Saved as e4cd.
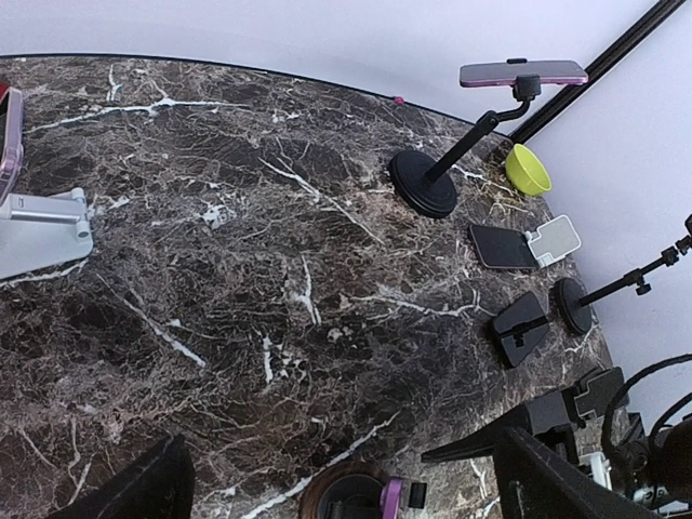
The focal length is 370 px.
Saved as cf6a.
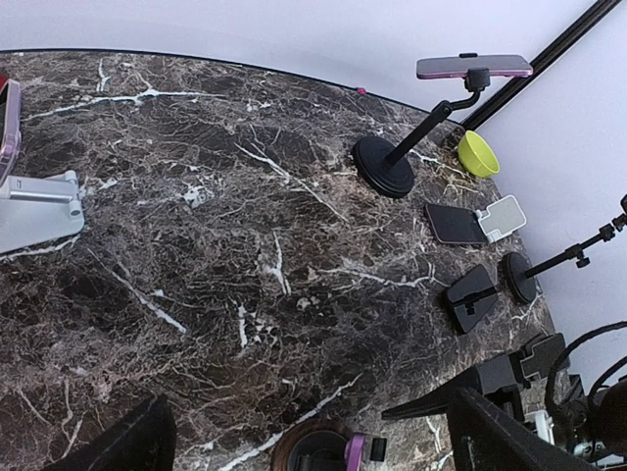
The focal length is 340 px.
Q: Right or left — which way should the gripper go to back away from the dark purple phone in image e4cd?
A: left
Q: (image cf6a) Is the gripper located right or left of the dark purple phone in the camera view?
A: left
